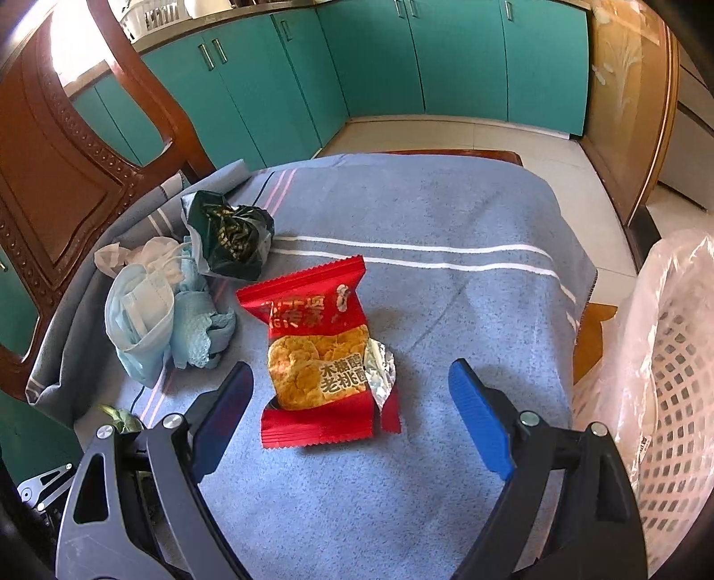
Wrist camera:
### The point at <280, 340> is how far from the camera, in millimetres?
127 millimetres

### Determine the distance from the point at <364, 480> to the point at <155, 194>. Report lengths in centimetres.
33.4 centimetres

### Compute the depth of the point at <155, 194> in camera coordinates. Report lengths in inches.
9.5 inches

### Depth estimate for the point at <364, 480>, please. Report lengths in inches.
4.0 inches

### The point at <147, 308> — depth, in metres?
0.136 metres

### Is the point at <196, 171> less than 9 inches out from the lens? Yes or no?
no

